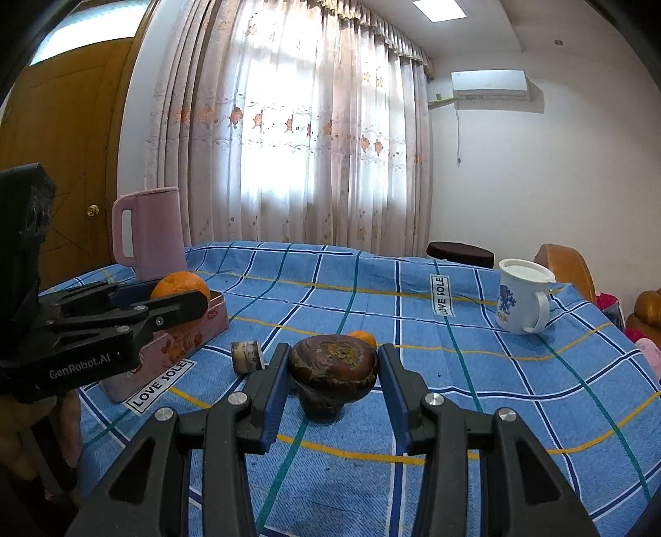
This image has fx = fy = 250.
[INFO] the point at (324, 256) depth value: 50.3 cm
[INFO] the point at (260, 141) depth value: 116.3 cm
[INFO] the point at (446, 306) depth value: 40.3 cm
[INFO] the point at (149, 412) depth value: 16.0 cm
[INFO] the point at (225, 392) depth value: 20.7 cm
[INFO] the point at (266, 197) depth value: 133.3 cm
